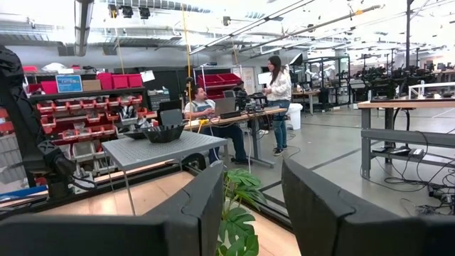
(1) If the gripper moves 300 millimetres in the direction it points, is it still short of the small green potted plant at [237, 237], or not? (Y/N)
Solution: N
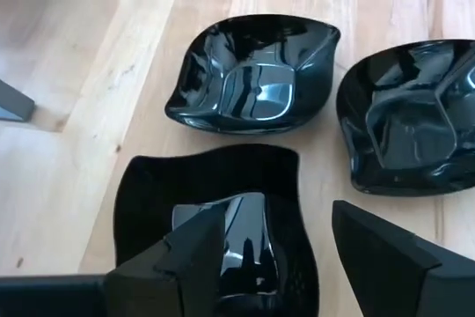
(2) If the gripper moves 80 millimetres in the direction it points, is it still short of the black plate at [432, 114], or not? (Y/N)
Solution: N
